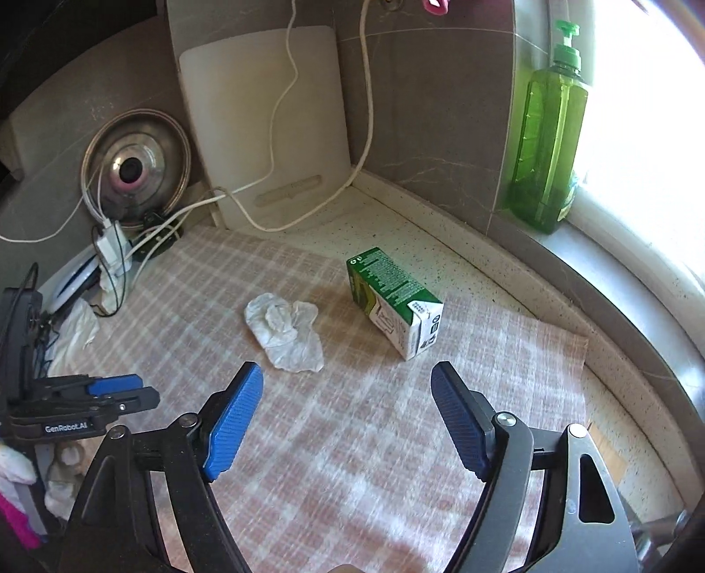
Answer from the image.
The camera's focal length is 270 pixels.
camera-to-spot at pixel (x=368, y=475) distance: 18.3 centimetres.
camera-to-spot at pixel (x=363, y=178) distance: 51.0 centimetres.
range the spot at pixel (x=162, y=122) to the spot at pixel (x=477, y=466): 74.8 centimetres.
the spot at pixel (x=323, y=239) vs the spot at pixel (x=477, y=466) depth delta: 37.3 centimetres.
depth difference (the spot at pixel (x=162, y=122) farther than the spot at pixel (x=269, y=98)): 7.5 centimetres.
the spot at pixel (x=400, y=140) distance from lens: 38.5 centimetres.
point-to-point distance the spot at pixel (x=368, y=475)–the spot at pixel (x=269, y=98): 52.4 centimetres.
